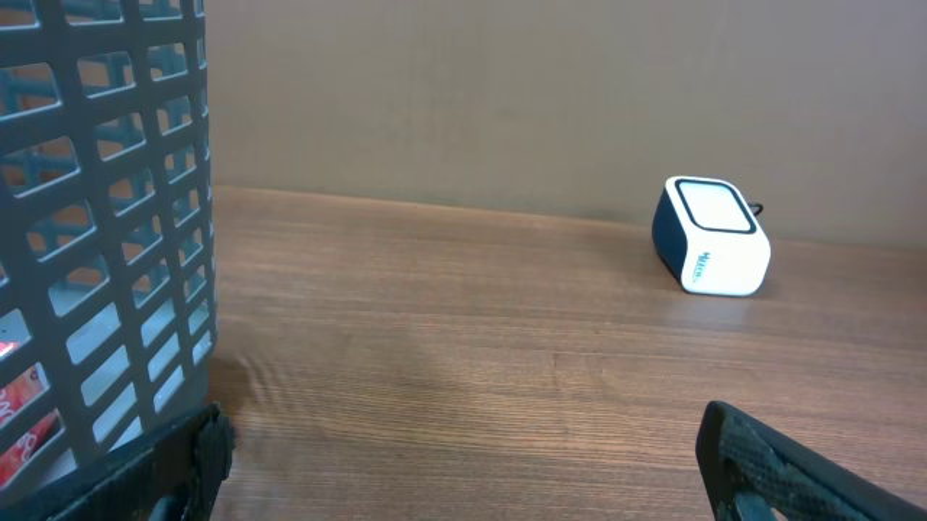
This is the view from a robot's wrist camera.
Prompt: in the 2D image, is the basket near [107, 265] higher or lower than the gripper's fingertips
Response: higher

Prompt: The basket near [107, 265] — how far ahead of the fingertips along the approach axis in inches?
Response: 3.6 inches

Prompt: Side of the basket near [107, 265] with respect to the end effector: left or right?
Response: left

